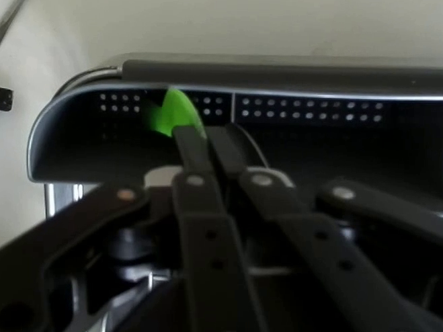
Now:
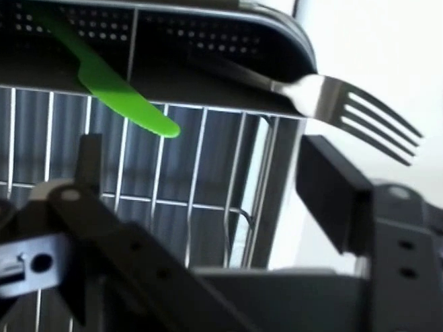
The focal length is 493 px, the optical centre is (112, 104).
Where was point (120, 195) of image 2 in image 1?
hidden
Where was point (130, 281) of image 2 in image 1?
on the gripper
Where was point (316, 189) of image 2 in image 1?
on the gripper
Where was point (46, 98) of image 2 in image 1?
hidden
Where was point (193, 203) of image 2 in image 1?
out of view
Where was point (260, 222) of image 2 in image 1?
out of view
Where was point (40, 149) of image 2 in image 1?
hidden
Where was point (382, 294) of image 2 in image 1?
on the gripper
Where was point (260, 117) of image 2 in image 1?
out of view
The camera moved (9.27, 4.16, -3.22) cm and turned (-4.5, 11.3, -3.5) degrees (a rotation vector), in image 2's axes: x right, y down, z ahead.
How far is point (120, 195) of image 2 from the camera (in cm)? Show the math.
In image 1: hidden, so can't triangulate
Estimated depth: about 41.2 cm
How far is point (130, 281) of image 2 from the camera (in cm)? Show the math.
In image 1: it moves with the camera, so can't triangulate
Estimated depth: about 8.5 cm
